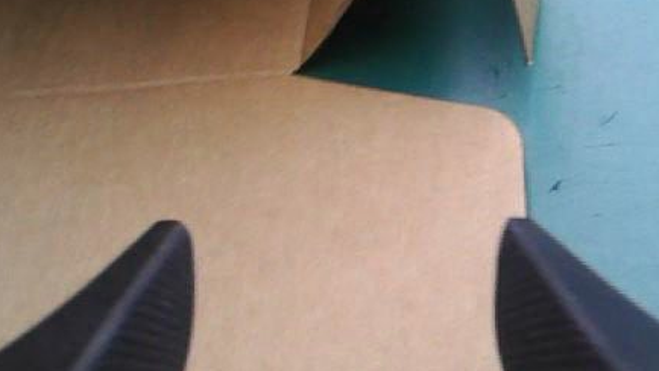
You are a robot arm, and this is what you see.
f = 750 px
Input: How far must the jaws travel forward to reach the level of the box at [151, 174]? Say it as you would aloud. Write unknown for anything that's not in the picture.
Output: One hundred sixty-nine millimetres
